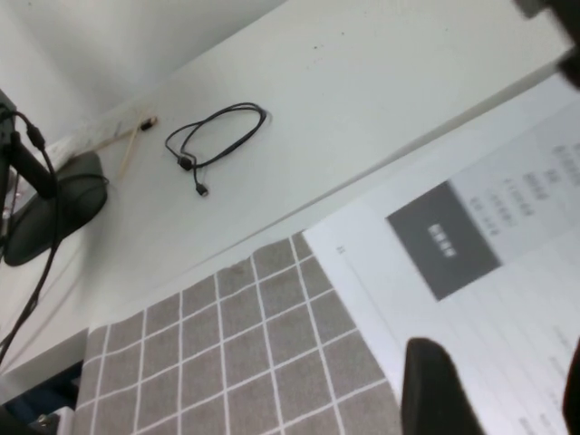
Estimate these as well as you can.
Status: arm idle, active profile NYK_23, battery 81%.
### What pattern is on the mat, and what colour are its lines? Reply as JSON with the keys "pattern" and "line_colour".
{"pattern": "grid of squares", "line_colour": "white"}

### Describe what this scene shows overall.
The view looks down at an angle on a pale work surface, with a sheet of printed paper partly covering a grey mat. A thin cable lies loosely coiled farther back, and a dark rounded object with a cord near it sits at the left. Dark parts, probably of the gripper, show at the lower and right edges.

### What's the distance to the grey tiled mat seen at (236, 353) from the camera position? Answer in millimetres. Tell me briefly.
Roughly 452 millimetres.

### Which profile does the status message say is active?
The active profile is NYK_23.

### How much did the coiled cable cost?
Can't tell from the photo.

